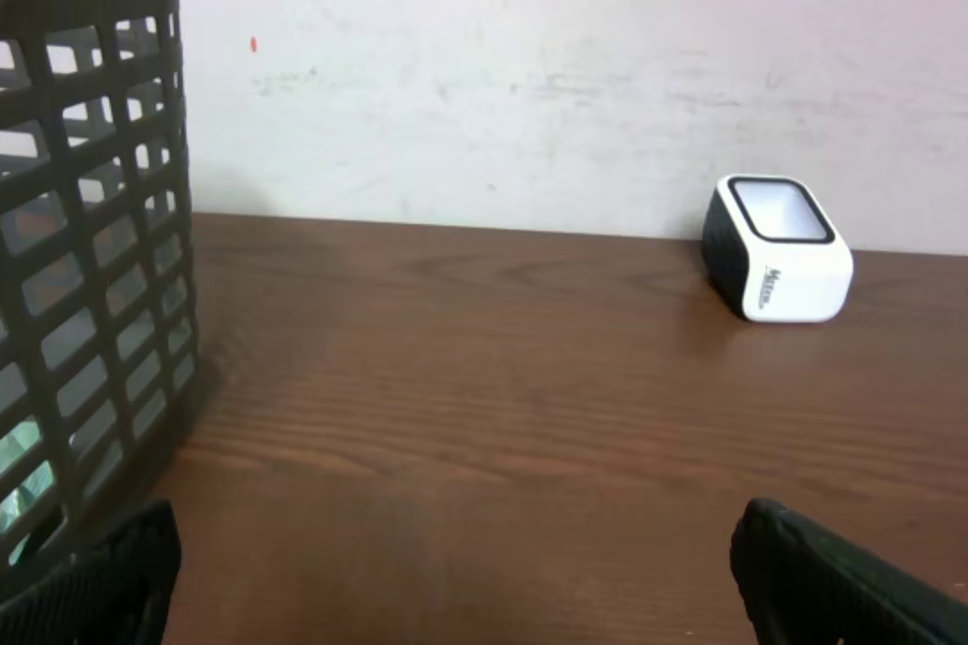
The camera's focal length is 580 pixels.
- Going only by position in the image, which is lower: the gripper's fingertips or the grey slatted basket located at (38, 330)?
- The gripper's fingertips are lower in the image.
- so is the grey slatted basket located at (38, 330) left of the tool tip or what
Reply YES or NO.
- YES
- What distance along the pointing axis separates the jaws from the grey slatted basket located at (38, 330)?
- The fingertips would draw level with the grey slatted basket located at (38, 330) after a forward move of 0.103 m.
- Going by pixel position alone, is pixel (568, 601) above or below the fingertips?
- In the camera image, pixel (568, 601) is below the fingertips.
